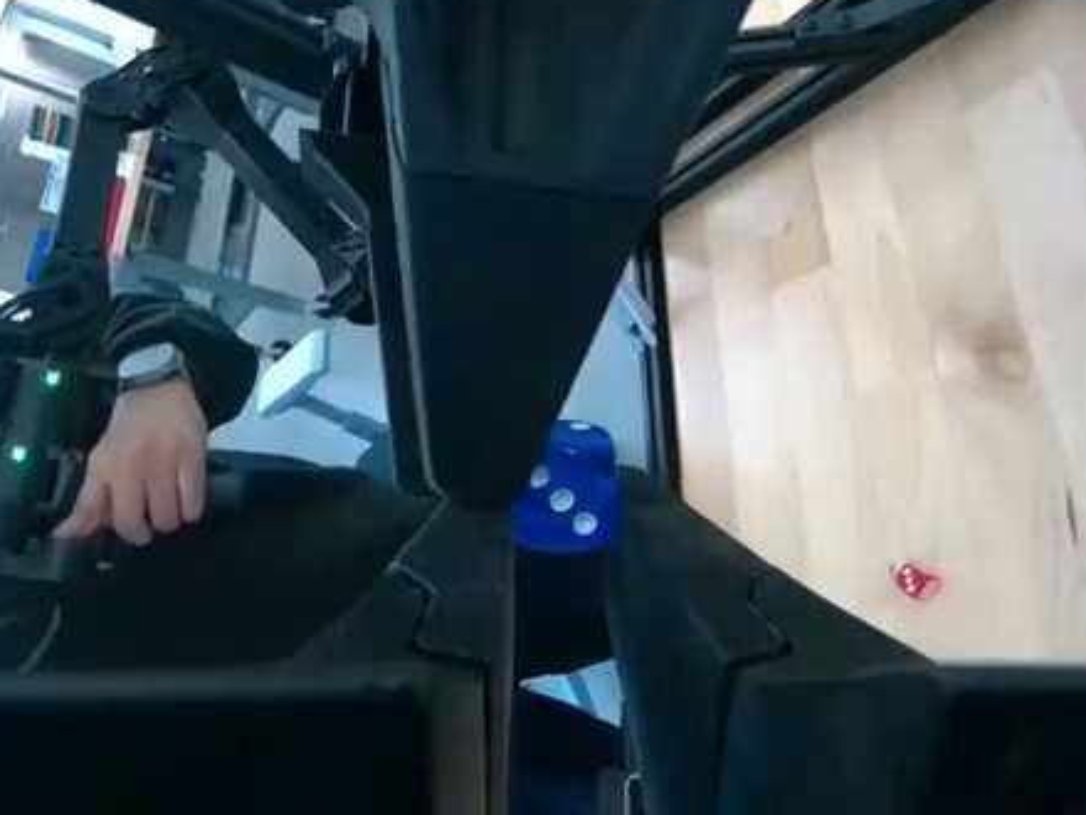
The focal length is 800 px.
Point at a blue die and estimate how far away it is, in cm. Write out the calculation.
Location: (566, 507)
Opposite edges: (566, 421), (566, 551)
Span in the image = 551 - 421 = 130 px
Real span ~ 1.6 cm
Depth = focal length * real span / span in the image = 800 * 1.6 / 130 = 9.8 cm
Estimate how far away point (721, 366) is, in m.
0.553
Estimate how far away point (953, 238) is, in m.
0.431
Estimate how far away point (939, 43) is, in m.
0.467
